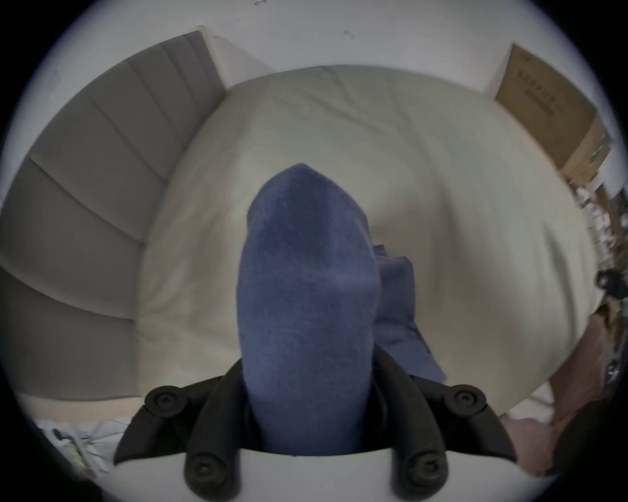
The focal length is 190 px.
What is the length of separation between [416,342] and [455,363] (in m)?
0.070

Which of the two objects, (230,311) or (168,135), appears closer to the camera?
(230,311)

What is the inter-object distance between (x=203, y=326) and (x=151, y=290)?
15.9 centimetres

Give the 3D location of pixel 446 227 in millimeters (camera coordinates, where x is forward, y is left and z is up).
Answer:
(226, -193, 35)

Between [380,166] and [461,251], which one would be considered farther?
[380,166]

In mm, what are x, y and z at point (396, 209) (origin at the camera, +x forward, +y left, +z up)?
(247, -118, 61)

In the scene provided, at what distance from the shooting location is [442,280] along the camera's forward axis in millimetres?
202

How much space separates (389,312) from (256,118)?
1.763 ft

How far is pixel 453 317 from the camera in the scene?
183mm

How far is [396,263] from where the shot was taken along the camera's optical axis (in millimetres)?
212

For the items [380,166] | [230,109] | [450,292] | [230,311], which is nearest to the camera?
[450,292]

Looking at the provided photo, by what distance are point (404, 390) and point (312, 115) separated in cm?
49.2

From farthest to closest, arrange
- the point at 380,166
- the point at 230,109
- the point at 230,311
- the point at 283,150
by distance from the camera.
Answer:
the point at 230,109 → the point at 283,150 → the point at 380,166 → the point at 230,311

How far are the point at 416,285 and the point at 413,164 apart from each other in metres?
0.212

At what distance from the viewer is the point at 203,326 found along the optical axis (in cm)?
23.0

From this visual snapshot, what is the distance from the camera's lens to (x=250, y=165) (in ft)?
1.065

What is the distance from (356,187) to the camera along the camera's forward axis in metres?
0.270

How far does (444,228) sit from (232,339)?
0.337m

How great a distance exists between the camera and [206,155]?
37.5 cm

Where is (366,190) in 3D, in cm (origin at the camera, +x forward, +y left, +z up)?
(26.6, -7.9, 9.3)

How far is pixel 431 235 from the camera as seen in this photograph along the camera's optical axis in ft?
0.739

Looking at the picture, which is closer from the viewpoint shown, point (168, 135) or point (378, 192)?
point (378, 192)

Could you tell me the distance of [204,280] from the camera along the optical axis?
0.255 meters
